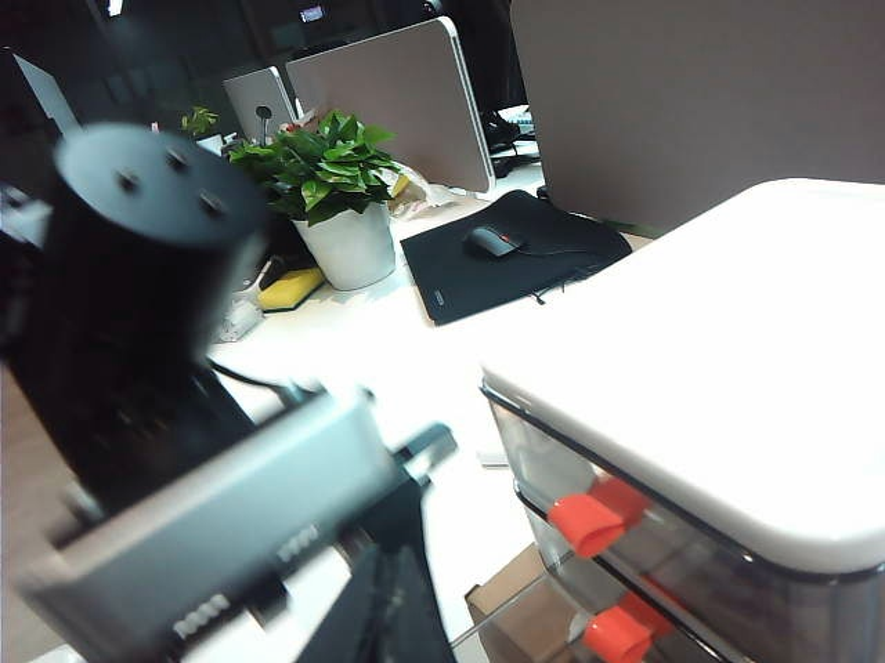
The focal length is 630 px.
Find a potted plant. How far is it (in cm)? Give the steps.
Position in the image: (318, 176)
Endpoints: (294, 127), (393, 248)
Span in the image = √((393 - 294)² + (248 - 127)²) = 156 px
True span ≈ 23.5 cm
Distance from the camera = focal length × true span / span in the image = 630 × 23.5 / 156 = 94.9 cm
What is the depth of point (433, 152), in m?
1.332
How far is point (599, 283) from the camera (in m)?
0.230
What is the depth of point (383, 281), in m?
1.014
